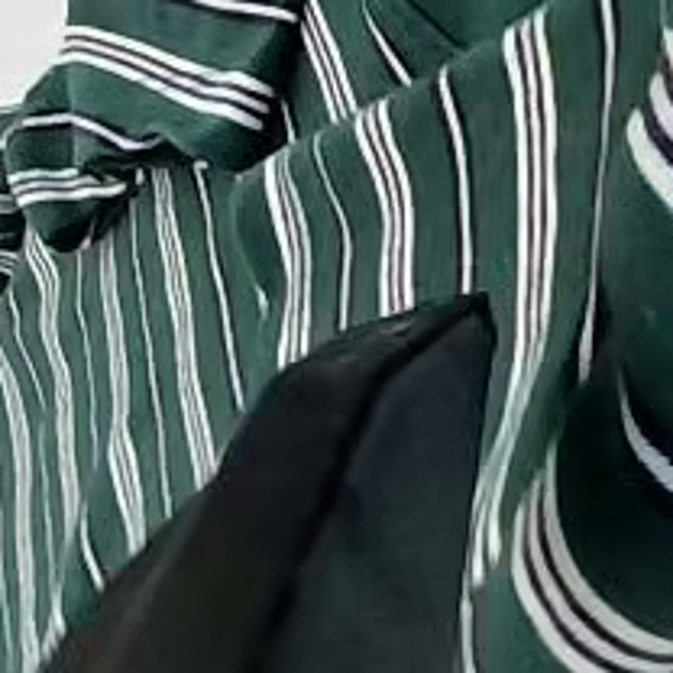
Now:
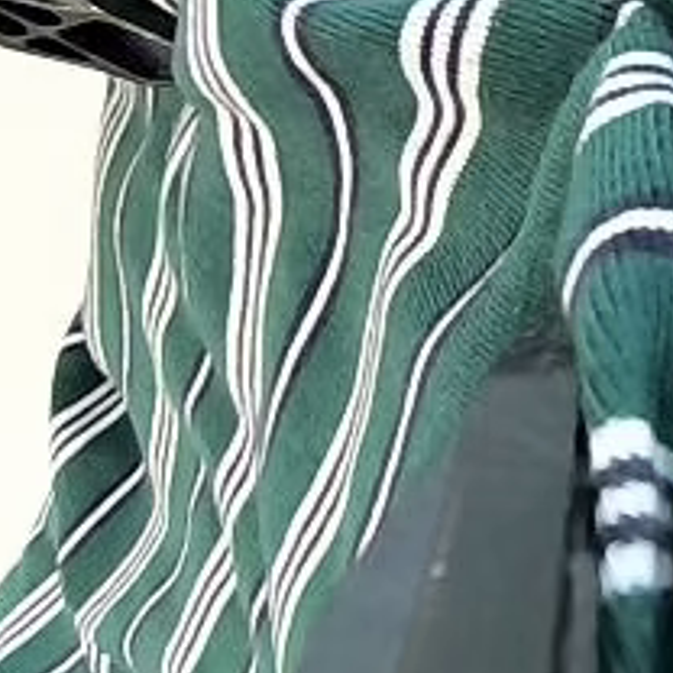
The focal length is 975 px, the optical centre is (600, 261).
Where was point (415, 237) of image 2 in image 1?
moved
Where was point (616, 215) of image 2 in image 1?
moved
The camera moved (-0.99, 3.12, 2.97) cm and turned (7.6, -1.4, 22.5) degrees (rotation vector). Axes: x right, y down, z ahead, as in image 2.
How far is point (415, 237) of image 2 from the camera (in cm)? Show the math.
Match in image 1: it moved, so can't triangulate
Estimated depth ≈ 12.4 cm
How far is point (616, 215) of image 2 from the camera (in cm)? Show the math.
Match in image 1: it moved, so can't triangulate
Estimated depth ≈ 7.5 cm
